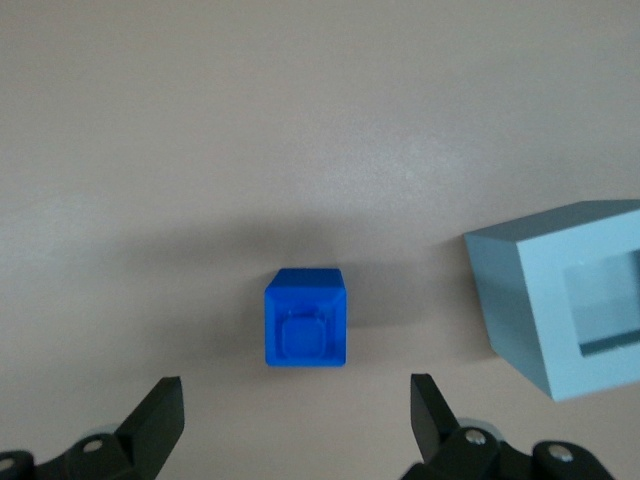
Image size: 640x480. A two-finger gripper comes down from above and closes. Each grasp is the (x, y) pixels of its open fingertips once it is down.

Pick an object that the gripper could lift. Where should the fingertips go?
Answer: [[252, 314], [361, 314]]

